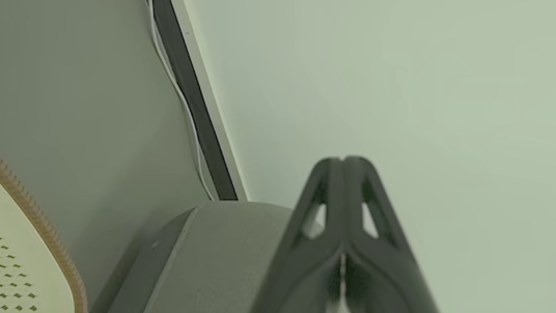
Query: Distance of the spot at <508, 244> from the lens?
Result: about 0.972 metres
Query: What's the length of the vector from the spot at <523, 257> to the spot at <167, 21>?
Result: about 0.816 metres
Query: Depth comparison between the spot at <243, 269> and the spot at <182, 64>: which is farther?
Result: the spot at <182, 64>
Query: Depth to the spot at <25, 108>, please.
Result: about 0.643 metres
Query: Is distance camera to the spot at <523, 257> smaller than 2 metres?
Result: yes
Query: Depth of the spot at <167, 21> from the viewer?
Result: about 0.886 metres
